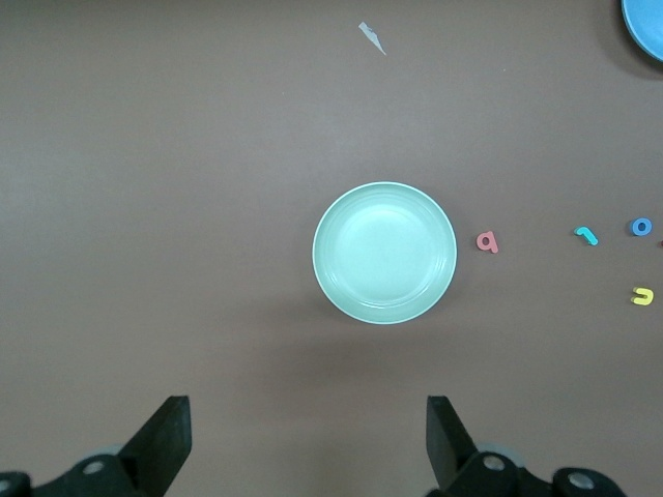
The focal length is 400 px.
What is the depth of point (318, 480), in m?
0.621
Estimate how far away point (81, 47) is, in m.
0.565
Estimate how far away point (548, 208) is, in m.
0.553
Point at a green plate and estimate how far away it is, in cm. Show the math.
Pixel: (384, 254)
Endpoints: (333, 304), (436, 201)
Span in pixels = sqrt((436 - 333)**2 + (304 - 201)**2) = 146 px
True span ~ 19.8 cm
Depth = focal length * true span / span in pixels = 400 * 19.8 / 146 = 54.2 cm
